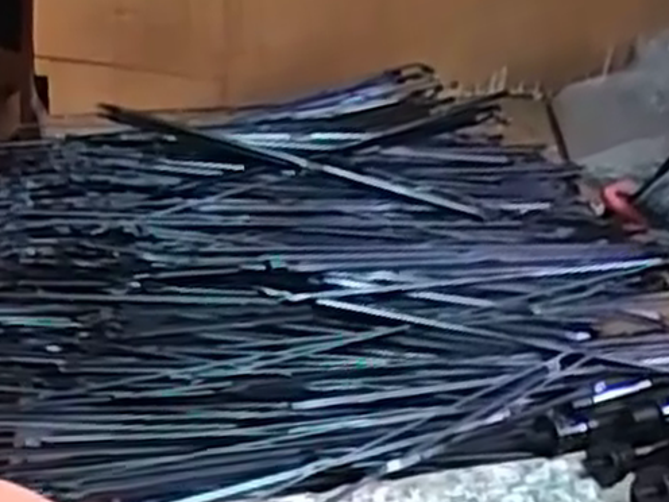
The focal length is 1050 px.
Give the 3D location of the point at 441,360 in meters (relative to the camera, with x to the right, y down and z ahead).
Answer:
(0.052, 0.054, 0.538)

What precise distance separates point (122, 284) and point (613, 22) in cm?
51.2

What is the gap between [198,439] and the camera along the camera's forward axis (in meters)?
0.50

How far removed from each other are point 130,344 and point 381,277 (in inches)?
5.25

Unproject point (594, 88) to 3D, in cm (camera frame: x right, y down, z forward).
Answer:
(20.1, -12.8, 83.9)

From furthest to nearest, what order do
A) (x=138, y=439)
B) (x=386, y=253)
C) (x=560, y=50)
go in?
(x=560, y=50), (x=386, y=253), (x=138, y=439)

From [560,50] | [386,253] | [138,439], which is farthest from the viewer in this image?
[560,50]

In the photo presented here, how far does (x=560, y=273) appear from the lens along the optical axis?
1.927 feet

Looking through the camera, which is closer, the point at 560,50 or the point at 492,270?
the point at 492,270

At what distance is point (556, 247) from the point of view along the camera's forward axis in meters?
0.61

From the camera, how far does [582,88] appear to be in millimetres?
842

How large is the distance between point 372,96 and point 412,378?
0.801 ft

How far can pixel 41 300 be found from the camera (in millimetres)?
516

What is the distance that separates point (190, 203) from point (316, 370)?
12.0 cm

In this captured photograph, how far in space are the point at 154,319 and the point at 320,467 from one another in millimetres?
104

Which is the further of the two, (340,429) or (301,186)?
(301,186)

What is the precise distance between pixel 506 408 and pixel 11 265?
25.7cm

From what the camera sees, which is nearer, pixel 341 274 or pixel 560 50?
pixel 341 274

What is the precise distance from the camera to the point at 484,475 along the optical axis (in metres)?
0.51

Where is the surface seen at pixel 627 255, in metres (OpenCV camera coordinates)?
(0.161, 0.001, 0.606)

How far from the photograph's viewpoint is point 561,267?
23.33 inches

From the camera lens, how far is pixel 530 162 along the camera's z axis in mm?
658

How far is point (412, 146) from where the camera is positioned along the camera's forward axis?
65.1cm
